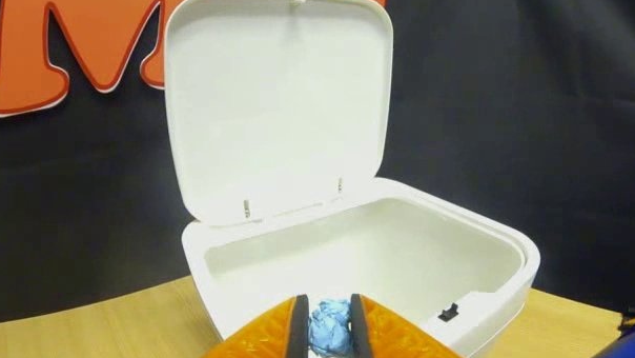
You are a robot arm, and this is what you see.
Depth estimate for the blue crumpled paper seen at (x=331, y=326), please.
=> about 0.141 metres
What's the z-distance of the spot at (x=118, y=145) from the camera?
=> about 0.388 metres
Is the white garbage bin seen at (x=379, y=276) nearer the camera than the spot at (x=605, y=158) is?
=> yes
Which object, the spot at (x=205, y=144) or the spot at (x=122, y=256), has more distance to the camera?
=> the spot at (x=122, y=256)
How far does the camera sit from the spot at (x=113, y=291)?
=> about 0.465 metres
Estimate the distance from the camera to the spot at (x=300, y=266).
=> about 0.301 metres
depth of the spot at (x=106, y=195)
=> about 0.405 metres
